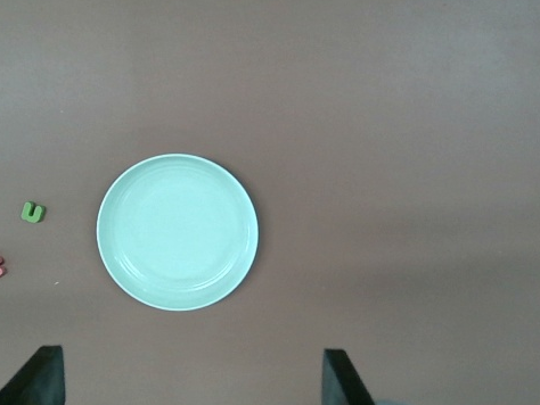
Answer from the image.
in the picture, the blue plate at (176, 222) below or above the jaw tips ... above
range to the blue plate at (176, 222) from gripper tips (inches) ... 15.8
